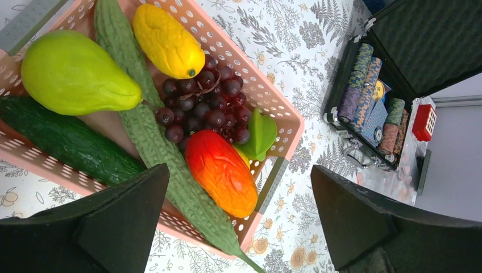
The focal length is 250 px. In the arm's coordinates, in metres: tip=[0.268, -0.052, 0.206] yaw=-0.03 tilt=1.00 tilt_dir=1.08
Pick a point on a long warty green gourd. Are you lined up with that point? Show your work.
Long warty green gourd: at (165, 153)
Going straight down, the gripper lands at: (166, 154)
Gap right in the picture ~ -0.002 m
Gap up in the picture ~ 0.001 m
Picture right, in the arm's axes = (cos(yaw), sin(yaw)) = (cos(-0.03), sin(-0.03)) = (1.000, -0.030)
Picture up, in the arm's axes = (-sin(yaw), cos(yaw)) = (0.030, 1.000)
Move = gap right * picture right + gap up * picture up = -0.002 * (1.000, -0.030) + 0.001 * (0.030, 1.000) = (-0.002, 0.001) m
New position = tip + move = (0.268, -0.052) + (-0.002, 0.001) = (0.266, -0.051) m
Distance to move = sqrt((-0.002)**2 + 0.001**2) = 0.002 m
Lined up (within 0.02 m)? 0.002 < 0.02, so yes
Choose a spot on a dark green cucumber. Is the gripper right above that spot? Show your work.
Dark green cucumber: at (62, 139)
Going straight down, the gripper lands at: (166, 154)
Gap right in the picture ~ -0.092 m
Gap up in the picture ~ 0.016 m
Picture right, in the arm's axes = (cos(yaw), sin(yaw)) = (cos(-0.03), sin(-0.03)) = (1.000, -0.030)
Picture up, in the arm's axes = (-sin(yaw), cos(yaw)) = (0.030, 1.000)
Move = gap right * picture right + gap up * picture up = -0.092 * (1.000, -0.030) + 0.016 * (0.030, 1.000) = (-0.092, 0.019) m
New position = tip + move = (0.268, -0.052) + (-0.092, 0.019) = (0.176, -0.033) m
Distance to move = sqrt((-0.092)**2 + 0.019**2) = 0.094 m
Lined up (within 0.02 m)? 0.094 >= 0.02, so no
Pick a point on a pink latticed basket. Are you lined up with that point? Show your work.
Pink latticed basket: at (239, 62)
Going straight down, the gripper lands at: (166, 154)
Gap right in the picture ~ 0.083 m
Gap up in the picture ~ 0.109 m
Picture right, in the arm's axes = (cos(yaw), sin(yaw)) = (cos(-0.03), sin(-0.03)) = (1.000, -0.030)
Picture up, in the arm's axes = (-sin(yaw), cos(yaw)) = (0.030, 1.000)
Move = gap right * picture right + gap up * picture up = 0.083 * (1.000, -0.030) + 0.109 * (0.030, 1.000) = (0.086, 0.107) m
New position = tip + move = (0.268, -0.052) + (0.086, 0.107) = (0.354, 0.055) m
Distance to move = sqrt(0.086**2 + 0.107**2) = 0.137 m
Lined up (within 0.02 m)? 0.137 >= 0.02, so no
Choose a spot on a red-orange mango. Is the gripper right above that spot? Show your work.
Red-orange mango: at (221, 170)
Going straight down, the gripper lands at: (166, 154)
Gap right in the picture ~ 0.040 m
Gap up in the picture ~ -0.015 m
Picture right, in the arm's axes = (cos(yaw), sin(yaw)) = (cos(-0.03), sin(-0.03)) = (1.000, -0.030)
Picture up, in the arm's axes = (-sin(yaw), cos(yaw)) = (0.030, 1.000)
Move = gap right * picture right + gap up * picture up = 0.040 * (1.000, -0.030) + (-0.015) * (0.030, 1.000) = (0.040, -0.016) m
New position = tip + move = (0.268, -0.052) + (0.040, -0.016) = (0.308, -0.068) m
Distance to move = sqrt(0.040**2 + (-0.016)**2) = 0.043 m
Lined up (within 0.02 m)? 0.043 >= 0.02, so no
